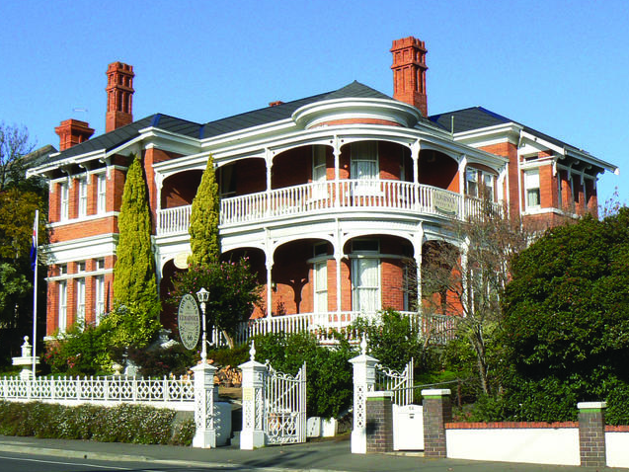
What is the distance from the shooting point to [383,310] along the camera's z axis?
27451 millimetres

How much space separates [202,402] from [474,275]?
9.81m

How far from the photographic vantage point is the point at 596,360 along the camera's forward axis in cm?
1755

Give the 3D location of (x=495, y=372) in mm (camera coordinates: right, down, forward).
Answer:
(4317, 3267, 22198)

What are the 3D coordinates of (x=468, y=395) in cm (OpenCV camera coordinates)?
(400, 414, 2412)

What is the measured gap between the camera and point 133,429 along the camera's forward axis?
22815 mm

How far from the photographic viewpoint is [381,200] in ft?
97.7

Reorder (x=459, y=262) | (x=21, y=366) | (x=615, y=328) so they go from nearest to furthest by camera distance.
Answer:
(x=615, y=328)
(x=459, y=262)
(x=21, y=366)

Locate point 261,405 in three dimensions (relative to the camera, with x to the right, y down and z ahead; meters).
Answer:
(-1.21, 3.85, 21.13)

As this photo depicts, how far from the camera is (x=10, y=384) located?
27490mm

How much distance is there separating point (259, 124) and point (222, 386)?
36.7ft

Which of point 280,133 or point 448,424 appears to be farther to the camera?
point 280,133

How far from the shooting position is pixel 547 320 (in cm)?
1723

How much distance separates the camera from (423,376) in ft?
81.7

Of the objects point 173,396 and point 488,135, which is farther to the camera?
point 488,135

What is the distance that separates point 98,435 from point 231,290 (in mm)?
7346

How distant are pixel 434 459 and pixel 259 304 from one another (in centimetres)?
1507

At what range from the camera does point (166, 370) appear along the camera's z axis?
88.0 feet

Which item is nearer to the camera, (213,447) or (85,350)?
(213,447)

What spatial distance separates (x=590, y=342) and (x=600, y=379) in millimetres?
1080

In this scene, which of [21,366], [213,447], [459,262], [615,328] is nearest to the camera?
[615,328]

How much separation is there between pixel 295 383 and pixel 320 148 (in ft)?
41.7

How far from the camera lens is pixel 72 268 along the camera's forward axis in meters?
36.6
